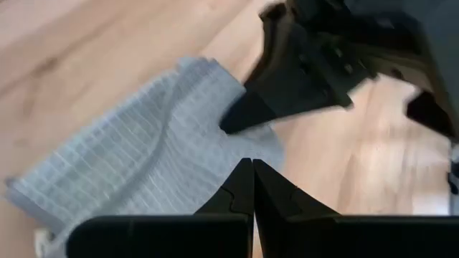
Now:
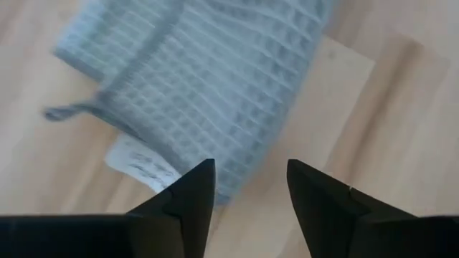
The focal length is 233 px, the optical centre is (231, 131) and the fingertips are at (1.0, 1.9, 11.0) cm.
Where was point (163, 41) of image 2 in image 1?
[137, 189]
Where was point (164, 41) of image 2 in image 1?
[137, 189]
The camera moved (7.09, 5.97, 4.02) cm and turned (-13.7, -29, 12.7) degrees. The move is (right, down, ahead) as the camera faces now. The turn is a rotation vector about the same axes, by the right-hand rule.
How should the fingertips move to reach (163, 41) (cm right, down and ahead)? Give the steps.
In image 1: (137, 189)
Lens distortion: small
Without the rotation = (137, 189) rotated by (13.7, 29, -12.7) degrees = (268, 135)
Shift in x = 268 - 163 = 105 px
Pixels from centre = 268 - 231 = 37 px
Depth = (focal length · move right - pixels from centre · move ahead) / shift = (233 · 7.09 - 37 · 4.02) / 105 = (1651.97 - 148.74) / 105 = 1503.23 / 105 = 14.3 cm
Right of the camera = (x - centre x) · depth / focal length = (163 - 231) · 14.3 / 233 = -4.2 cm
Down from the camera = (y - centre y) · depth / focal length = (41 - 131) · 14.3 / 233 = -5.5 cm
From the fingertips = (right, down, depth) - fingertips = (-4.2, -5.5, 14.3) - (1.0, 1.9, 11.0) = (-5.2, -7.4, 3.3) cm
If I closed now, would that point be between the fingertips? no
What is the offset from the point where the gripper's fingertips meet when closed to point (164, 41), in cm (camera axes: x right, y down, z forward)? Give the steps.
In image 1: (137, 189)
Lens distortion: small
Without the rotation = (137, 189) rotated by (13.7, 29, -12.7) degrees = (268, 135)
Shift in x = 268 - 164 = 104 px
Pixels from centre = 268 - 231 = 37 px
Depth = (focal length · move right - pixels from centre · move ahead) / shift = (233 · 7.09 - 37 · 4.02) / 104 = (1651.97 - 148.74) / 104 = 1503.23 / 104 = 14.5 cm
Right of the camera = (x - centre x) · depth / focal length = (164 - 231) · 14.5 / 233 = -4.2 cm
Down from the camera = (y - centre y) · depth / focal length = (41 - 131) · 14.5 / 233 = -5.6 cm
From the fingertips = (right, down, depth) - fingertips = (-4.2, -5.6, 14.5) - (1.0, 1.9, 11.0) = (-5.2, -7.5, 3.5) cm
If I closed now, would that point be between the fingertips? no
